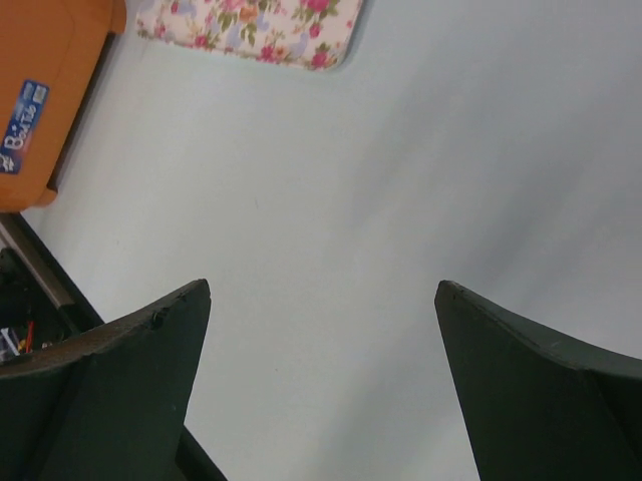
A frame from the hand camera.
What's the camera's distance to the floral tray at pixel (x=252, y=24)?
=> About 416 mm.
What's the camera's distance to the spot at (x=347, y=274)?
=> About 358 mm.
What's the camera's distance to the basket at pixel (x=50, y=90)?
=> About 468 mm.
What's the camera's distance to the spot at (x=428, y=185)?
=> About 330 mm.
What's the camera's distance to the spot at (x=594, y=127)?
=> About 280 mm.
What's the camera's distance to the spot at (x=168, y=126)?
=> About 465 mm.
